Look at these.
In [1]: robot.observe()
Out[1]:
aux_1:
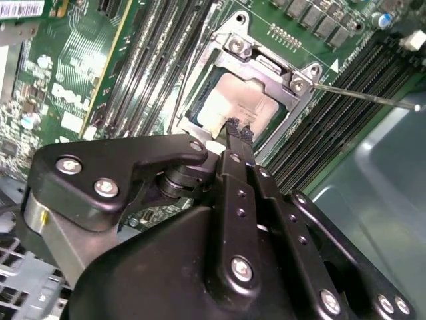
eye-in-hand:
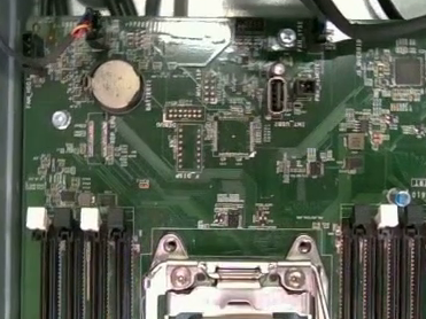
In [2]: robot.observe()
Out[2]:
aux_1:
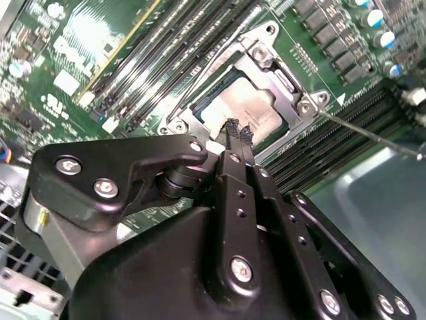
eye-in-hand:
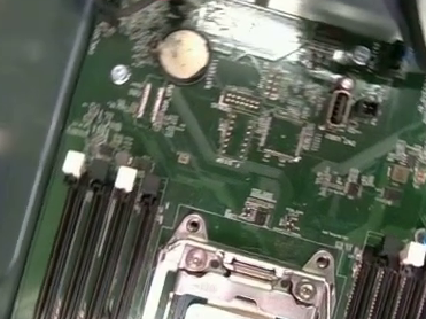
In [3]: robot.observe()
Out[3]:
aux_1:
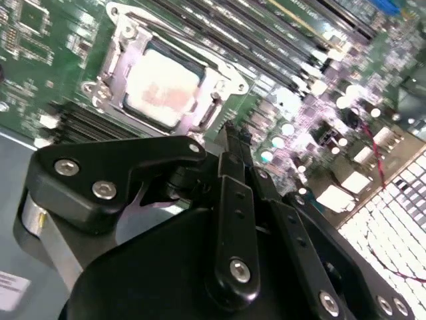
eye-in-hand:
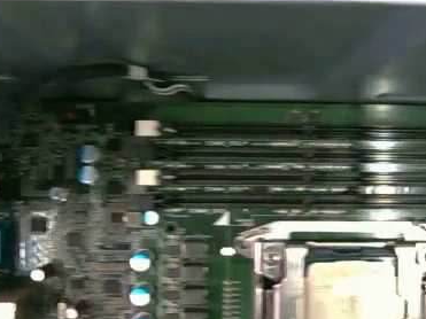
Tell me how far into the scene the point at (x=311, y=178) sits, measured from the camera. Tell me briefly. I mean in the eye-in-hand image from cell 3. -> 203 mm from the camera.
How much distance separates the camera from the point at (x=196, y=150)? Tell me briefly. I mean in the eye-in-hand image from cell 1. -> It's 192 mm away.
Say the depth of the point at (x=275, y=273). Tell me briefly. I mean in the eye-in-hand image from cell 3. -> Approximately 199 mm.
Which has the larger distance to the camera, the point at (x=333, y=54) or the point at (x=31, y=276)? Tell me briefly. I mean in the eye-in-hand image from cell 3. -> It would be the point at (x=31, y=276).
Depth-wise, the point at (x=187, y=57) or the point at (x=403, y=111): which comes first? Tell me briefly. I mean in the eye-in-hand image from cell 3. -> The point at (x=187, y=57).
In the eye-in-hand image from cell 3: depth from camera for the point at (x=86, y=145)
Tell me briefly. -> 203 mm.
